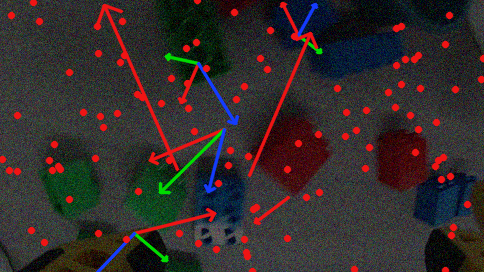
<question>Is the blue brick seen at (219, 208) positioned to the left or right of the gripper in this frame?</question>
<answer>left</answer>
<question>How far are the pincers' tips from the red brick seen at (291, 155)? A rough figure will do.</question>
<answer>around 10 cm</answer>
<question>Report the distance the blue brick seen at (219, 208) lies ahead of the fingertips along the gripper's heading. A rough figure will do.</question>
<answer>around 8 cm</answer>
